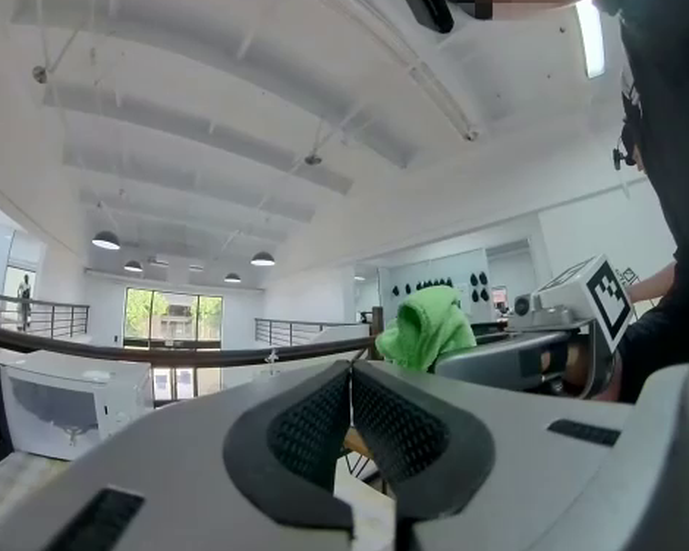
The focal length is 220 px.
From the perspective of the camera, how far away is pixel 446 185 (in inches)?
109.82

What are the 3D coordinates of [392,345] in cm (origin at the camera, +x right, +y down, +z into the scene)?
(3.3, 4.9, 15.0)

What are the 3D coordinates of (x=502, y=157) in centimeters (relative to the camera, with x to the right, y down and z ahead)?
(201.9, -147.5, 223.2)

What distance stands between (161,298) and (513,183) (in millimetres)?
7894

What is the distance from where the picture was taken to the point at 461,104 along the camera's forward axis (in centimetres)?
191.4

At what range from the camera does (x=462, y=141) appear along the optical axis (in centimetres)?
262.2

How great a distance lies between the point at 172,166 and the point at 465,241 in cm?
544.4

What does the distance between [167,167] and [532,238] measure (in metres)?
6.553

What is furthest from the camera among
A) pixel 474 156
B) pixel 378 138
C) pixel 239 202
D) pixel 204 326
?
pixel 204 326

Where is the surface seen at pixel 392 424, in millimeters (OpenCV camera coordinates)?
(19, 61, 82)

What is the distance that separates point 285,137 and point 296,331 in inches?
169.19

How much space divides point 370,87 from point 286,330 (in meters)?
5.435

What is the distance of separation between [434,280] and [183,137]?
5168 millimetres

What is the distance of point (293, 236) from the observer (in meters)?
5.387

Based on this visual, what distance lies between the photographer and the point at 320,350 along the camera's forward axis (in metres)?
1.266

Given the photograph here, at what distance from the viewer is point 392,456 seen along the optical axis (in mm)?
79

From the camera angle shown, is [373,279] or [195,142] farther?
[373,279]

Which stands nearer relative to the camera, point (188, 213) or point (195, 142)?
point (195, 142)

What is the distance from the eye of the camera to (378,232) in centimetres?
362.0

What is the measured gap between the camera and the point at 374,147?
2817 millimetres

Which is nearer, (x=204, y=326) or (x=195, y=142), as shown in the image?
(x=195, y=142)

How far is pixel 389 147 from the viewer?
296.6 centimetres

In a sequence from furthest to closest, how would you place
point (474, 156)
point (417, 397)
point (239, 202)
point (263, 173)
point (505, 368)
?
point (239, 202)
point (263, 173)
point (474, 156)
point (505, 368)
point (417, 397)
